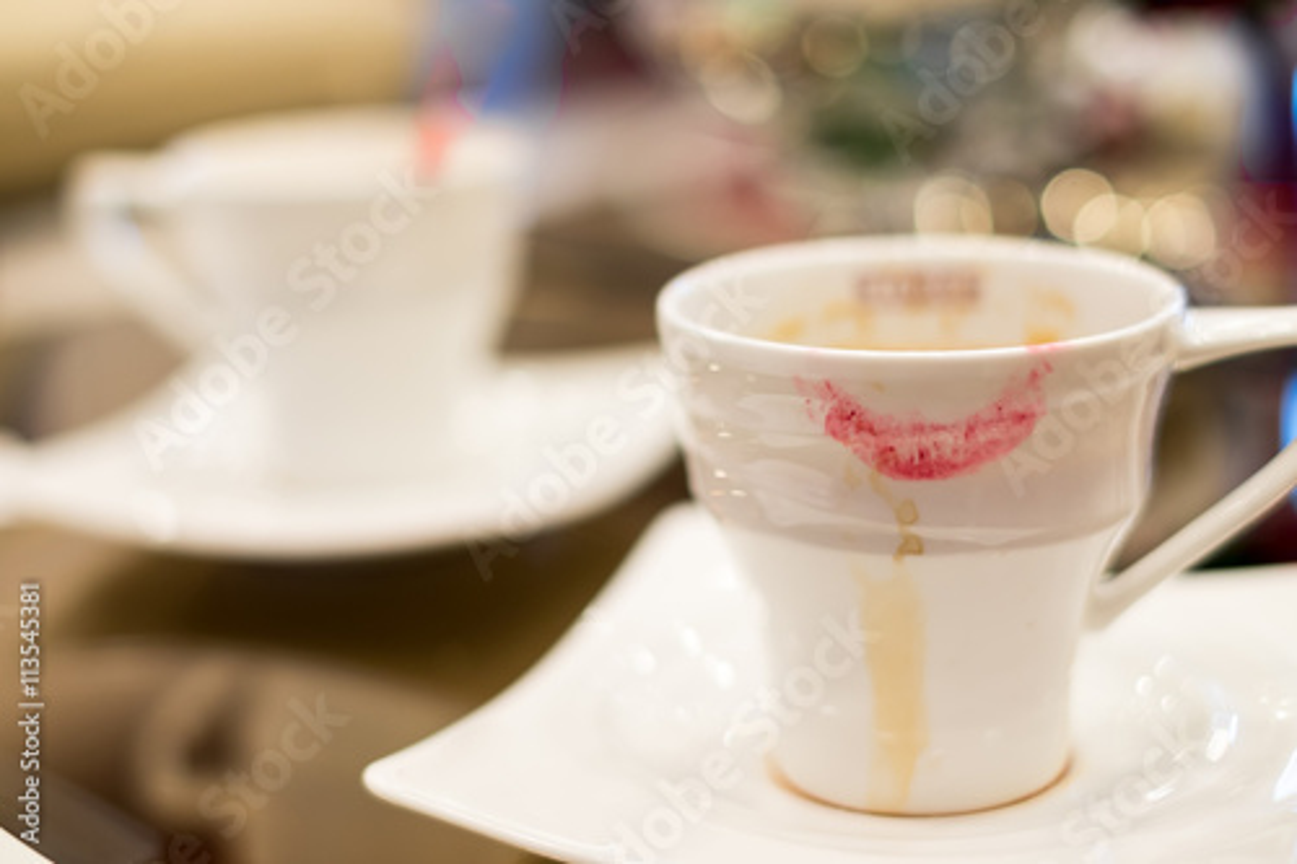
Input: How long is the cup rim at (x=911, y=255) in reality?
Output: About 84mm
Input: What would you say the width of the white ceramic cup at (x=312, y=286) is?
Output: About 79mm
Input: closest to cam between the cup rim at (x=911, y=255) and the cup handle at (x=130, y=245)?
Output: The cup rim
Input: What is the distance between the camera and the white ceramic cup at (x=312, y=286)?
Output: About 456mm
